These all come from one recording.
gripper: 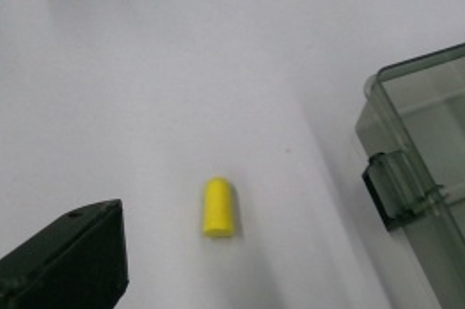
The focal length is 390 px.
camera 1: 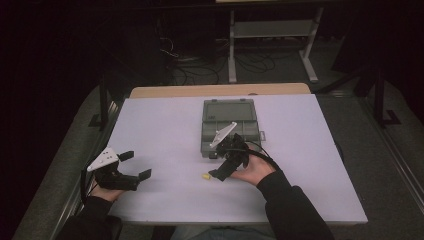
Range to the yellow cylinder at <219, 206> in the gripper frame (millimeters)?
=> 156mm.
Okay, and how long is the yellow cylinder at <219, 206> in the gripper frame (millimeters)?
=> 24mm.
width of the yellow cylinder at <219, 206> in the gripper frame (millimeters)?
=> 11mm.
